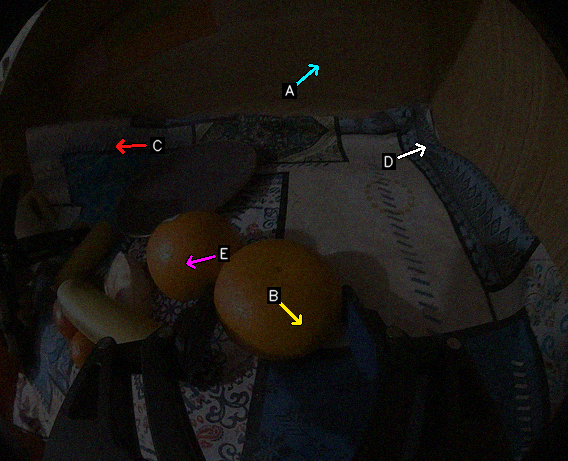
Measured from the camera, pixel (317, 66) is 244 millimetres away.
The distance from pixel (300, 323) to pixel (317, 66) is 326 millimetres.
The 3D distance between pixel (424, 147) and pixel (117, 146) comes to 488 millimetres.
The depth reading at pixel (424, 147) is 253 millimetres.
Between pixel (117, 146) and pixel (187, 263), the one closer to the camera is pixel (187, 263).
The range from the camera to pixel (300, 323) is 83 millimetres.
